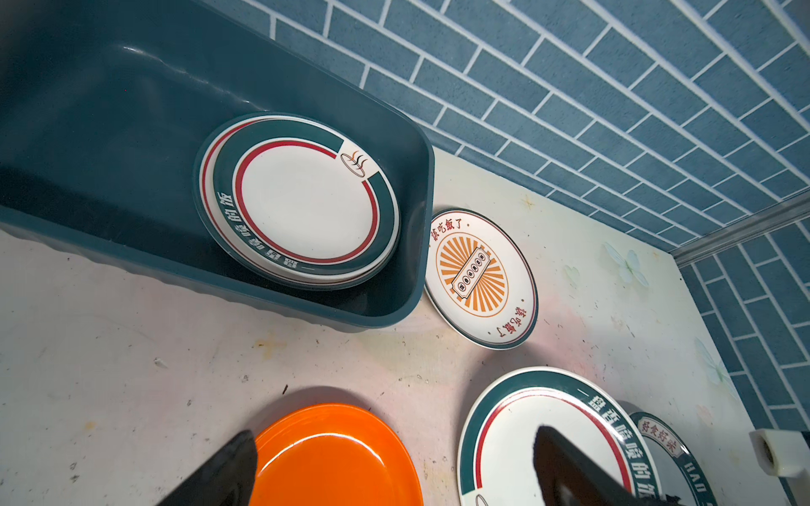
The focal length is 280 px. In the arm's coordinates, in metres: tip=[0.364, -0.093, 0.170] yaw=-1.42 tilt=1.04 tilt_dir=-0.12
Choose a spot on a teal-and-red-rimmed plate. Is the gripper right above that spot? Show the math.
Teal-and-red-rimmed plate: at (296, 199)
Where the gripper would land: (307, 446)
Offset right in the image ~ -0.042 m
Offset up in the image ~ 0.201 m
Image right, in the arm's axes = (cos(yaw), sin(yaw)) = (cos(-1.42), sin(-1.42)) = (0.150, -0.989)
Image up, in the arm's axes = (-sin(yaw), cos(yaw)) = (0.989, 0.150)
Move = offset right * image right + offset up * image up = -0.042 * (0.150, -0.989) + 0.201 * (0.989, 0.150) = (0.192, 0.072) m
Goal = tip + move = (0.364, -0.093) + (0.192, 0.072) = (0.556, -0.021) m
Length of the move = sqrt(0.192**2 + 0.072**2) = 0.205 m
Lined up (within 0.02 m)? 0.205 >= 0.02, so no
